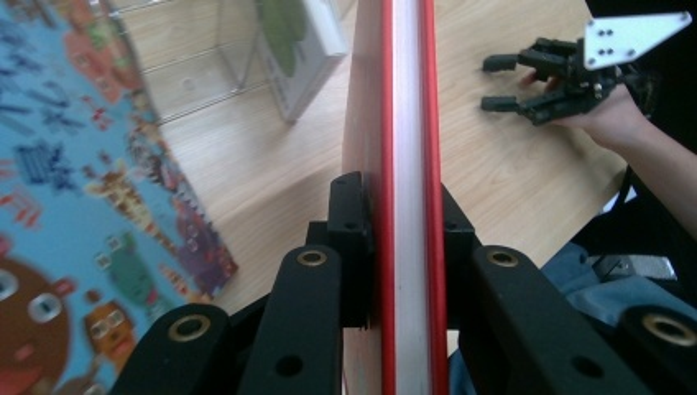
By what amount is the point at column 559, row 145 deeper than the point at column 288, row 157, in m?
It's 0.156 meters deeper.
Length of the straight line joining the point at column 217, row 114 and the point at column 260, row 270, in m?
Looks like 0.146 meters.
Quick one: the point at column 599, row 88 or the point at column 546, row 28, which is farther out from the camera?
The point at column 546, row 28 is farther.
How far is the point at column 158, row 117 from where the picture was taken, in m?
That's 0.303 meters.
